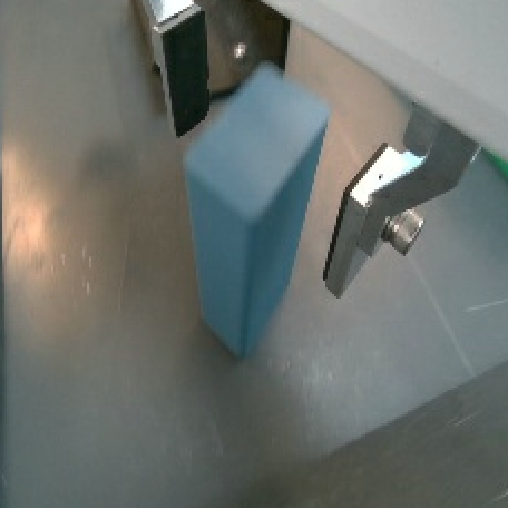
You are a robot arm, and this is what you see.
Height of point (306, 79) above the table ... 0 cm
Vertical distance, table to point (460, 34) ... 15 cm
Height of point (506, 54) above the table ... 16 cm
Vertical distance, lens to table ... 19 cm
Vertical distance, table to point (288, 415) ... 0 cm
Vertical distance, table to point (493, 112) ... 15 cm
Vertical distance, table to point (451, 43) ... 15 cm
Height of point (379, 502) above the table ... 3 cm
